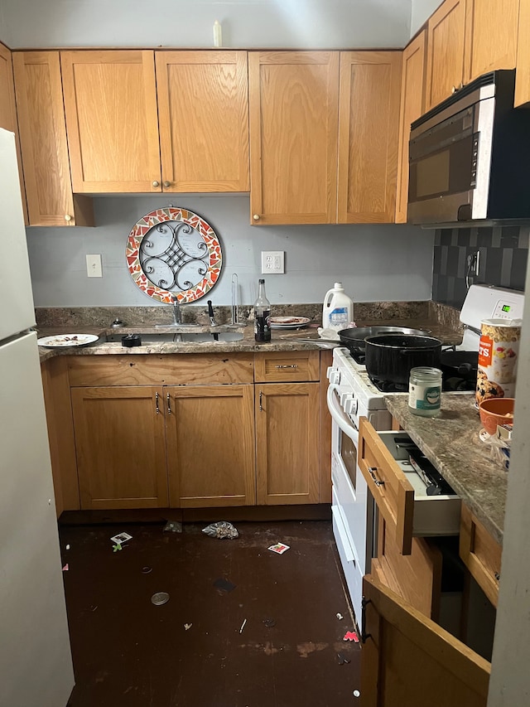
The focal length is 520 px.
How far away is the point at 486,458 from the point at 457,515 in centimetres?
15

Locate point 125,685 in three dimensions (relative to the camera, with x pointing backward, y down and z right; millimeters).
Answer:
(-1627, 1041, -437)

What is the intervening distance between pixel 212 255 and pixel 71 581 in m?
1.70

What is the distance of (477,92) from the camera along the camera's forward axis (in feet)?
4.87

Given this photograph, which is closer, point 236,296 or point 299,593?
point 299,593

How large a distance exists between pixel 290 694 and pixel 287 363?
4.17ft

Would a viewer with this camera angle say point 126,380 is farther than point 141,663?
Yes

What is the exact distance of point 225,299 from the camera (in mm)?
2877

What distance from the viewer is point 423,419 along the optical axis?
1348 mm

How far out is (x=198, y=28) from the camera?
94.3 inches

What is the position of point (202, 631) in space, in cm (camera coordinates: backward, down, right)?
(-184, 99, -22)

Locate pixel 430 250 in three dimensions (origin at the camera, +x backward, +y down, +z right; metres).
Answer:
(-2.86, -0.57, 0.91)

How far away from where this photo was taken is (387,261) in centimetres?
287

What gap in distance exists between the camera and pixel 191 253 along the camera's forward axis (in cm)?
283

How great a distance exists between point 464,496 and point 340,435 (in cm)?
117

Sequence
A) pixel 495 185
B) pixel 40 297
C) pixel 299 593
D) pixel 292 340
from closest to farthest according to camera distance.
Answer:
pixel 495 185 < pixel 299 593 < pixel 292 340 < pixel 40 297

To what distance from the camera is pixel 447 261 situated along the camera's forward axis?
267cm

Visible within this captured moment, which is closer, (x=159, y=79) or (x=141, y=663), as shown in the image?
(x=141, y=663)

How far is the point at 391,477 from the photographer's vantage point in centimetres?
113

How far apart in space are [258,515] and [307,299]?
1.18 metres

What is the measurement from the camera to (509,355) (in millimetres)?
1261

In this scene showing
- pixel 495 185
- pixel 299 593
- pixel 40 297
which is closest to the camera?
pixel 495 185

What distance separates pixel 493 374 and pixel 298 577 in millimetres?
1276
